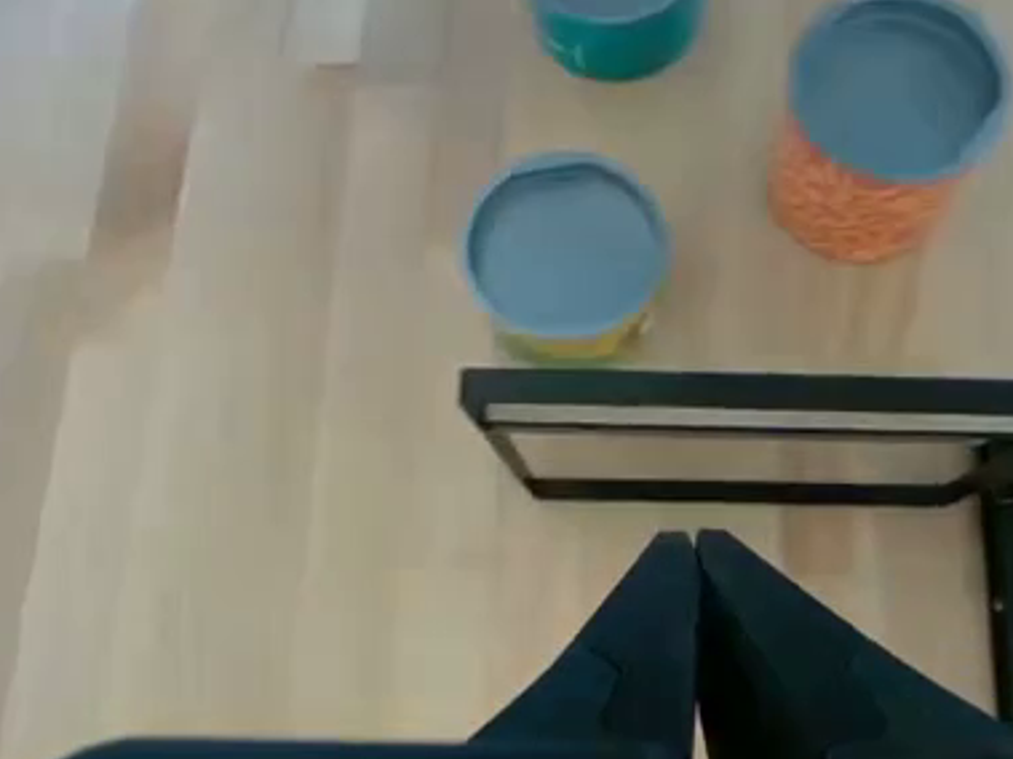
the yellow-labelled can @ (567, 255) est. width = 64 millimeters
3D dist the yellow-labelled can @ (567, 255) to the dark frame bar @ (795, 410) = 86 millimeters
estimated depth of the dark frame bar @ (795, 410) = 258 millimeters
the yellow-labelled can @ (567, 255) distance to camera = 276 millimeters
